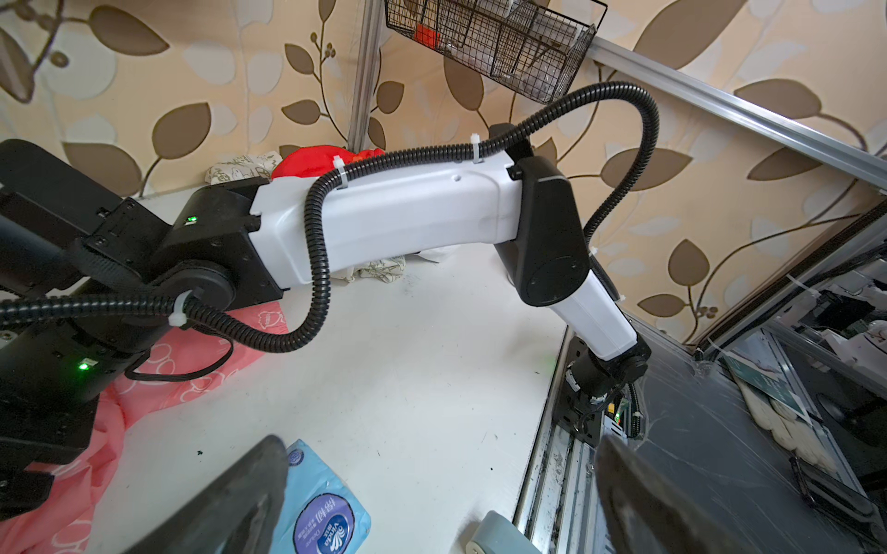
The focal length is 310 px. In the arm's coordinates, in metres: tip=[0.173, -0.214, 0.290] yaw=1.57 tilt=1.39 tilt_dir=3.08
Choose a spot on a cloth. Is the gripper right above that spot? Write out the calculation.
Cloth: pixel (81, 487)
Spot straight below the gripper: below the image
Gap right in the image: about -0.209 m
Gap up in the image: about 0.053 m
Image right, in the arm's axes = (cos(yaw), sin(yaw)) = (cos(1.57), sin(1.57)) = (0.001, 1.000)
Image up, in the arm's axes = (-sin(yaw), cos(yaw)) = (-1.000, 0.001)
Move = gap right * image right + gap up * image up = -0.209 * (0.001, 1.000) + 0.053 * (-1.000, 0.001) = (-0.053, -0.209) m
Target = tip + move = (0.173, -0.214) + (-0.053, -0.209) = (0.120, -0.423) m
Distance to move = sqrt((-0.053)^2 + (-0.209)^2) = 0.216 m
Lined up (within 0.02 m)? 0.216 >= 0.02, so no
